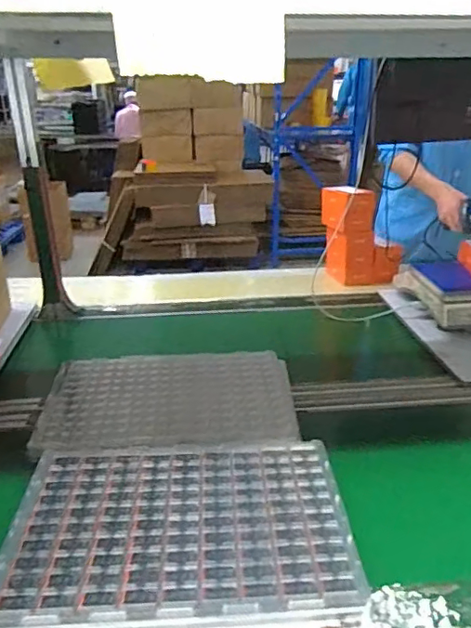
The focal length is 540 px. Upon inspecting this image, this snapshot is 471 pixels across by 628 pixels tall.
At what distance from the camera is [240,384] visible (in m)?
1.068

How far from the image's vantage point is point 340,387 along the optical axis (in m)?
1.129

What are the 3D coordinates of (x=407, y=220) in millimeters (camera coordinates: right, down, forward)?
(570, -308, 1786)

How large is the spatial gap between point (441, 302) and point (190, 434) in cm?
72.2

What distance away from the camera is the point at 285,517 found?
0.733 meters

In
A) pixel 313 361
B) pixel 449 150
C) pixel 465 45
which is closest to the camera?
pixel 465 45

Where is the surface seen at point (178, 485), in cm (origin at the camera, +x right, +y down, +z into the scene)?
(-8.5, 25.7, 79.6)

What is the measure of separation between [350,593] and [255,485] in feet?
0.707

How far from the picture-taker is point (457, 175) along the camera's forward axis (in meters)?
1.792

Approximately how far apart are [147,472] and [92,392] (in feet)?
0.946

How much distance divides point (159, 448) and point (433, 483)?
645 mm

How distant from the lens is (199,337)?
5.608 feet

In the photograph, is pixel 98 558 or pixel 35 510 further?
pixel 35 510

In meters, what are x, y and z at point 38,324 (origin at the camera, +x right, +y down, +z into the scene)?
(-0.530, 0.031, 1.461)

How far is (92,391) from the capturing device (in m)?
1.061

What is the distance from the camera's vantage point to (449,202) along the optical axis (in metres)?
1.576

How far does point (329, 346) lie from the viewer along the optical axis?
1.762 meters

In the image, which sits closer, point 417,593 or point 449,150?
point 417,593

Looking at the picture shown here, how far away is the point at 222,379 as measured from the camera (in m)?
1.081

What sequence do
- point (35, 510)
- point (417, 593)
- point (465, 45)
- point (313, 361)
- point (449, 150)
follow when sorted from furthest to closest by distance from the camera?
1. point (449, 150)
2. point (313, 361)
3. point (465, 45)
4. point (35, 510)
5. point (417, 593)

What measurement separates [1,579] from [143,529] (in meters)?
0.179

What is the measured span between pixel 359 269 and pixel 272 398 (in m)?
0.769

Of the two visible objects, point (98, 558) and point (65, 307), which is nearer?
point (98, 558)
